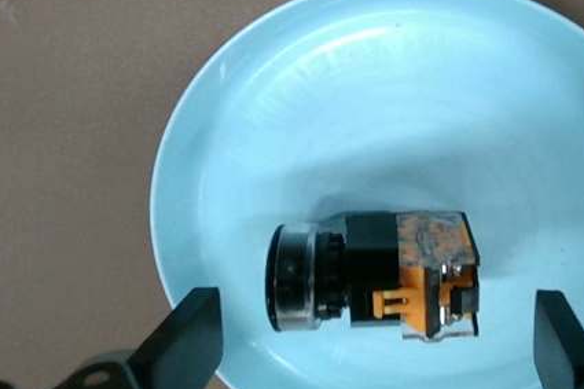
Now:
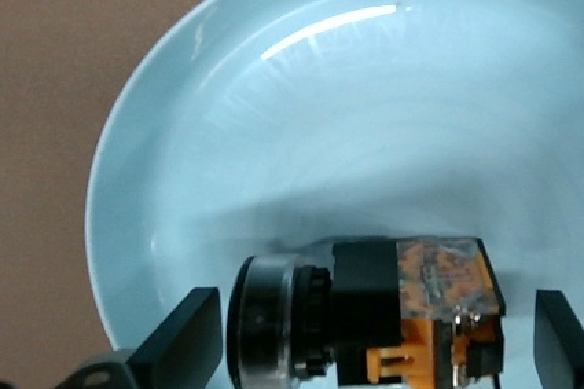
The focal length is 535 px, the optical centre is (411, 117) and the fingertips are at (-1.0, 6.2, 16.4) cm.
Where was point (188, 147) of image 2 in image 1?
[230, 140]
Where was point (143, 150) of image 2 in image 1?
[196, 141]
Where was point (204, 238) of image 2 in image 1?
[242, 211]
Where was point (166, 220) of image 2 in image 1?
[212, 197]
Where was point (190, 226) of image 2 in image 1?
[231, 200]
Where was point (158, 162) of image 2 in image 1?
[207, 151]
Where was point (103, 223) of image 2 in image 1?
[163, 200]
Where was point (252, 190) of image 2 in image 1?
[282, 172]
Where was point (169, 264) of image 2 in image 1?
[214, 231]
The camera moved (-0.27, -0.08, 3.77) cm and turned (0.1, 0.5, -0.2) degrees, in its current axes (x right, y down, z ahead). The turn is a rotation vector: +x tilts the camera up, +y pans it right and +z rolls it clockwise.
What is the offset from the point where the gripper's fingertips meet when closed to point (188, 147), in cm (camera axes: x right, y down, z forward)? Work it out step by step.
Same point in image 1: (230, 140)
Lens distortion: small
Without the rotation = (230, 140) rotated by (-0.1, -0.5, 0.2) degrees = (225, 140)
Disparity in x = 225 - 188 = 37 px
Pixels from centre = 225 - 411 = -186 px
Depth = (focal length * move right - pixels from centre * move ahead) / disparity = (535 * (-0.27) - (-186) * 3.77) / 37 = (-144.45 - (-701.22)) / 37 = 556.77 / 37 = 15.0 cm
Right of the camera = (x - centre x) * depth / focal length = (188 - 411) * 15.0 / 535 = -6.3 cm
Down from the camera = (y - centre y) * depth / focal length = (147 - 117) * 15.0 / 535 = 0.8 cm
Offset = (right, down, depth) - fingertips = (-6.3, 0.8, 15.0) - (-1.0, 6.2, 16.4) = (-5.3, -5.4, -1.4) cm
Between the fingers? no
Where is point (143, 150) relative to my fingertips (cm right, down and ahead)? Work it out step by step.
Same point in image 1: (196, 141)
Lens distortion: small
Without the rotation = (196, 141) rotated by (-0.1, -0.5, 0.2) degrees = (190, 141)
Disparity in x = 190 - 143 = 47 px
Pixels from centre = 190 - 411 = -221 px
Depth = (focal length * move right - pixels from centre * move ahead) / disparity = (535 * (-0.27) - (-221) * 3.77) / 47 = (-144.45 - (-833.17)) / 47 = 688.72 / 47 = 14.7 cm
Right of the camera = (x - centre x) * depth / focal length = (143 - 411) * 14.7 / 535 = -7.4 cm
Down from the camera = (y - centre y) * depth / focal length = (150 - 117) * 14.7 / 535 = 0.9 cm
Offset = (right, down, depth) - fingertips = (-7.4, 0.9, 14.7) - (-1.0, 6.2, 16.4) = (-6.4, -5.3, -1.7) cm
Between the fingers? no
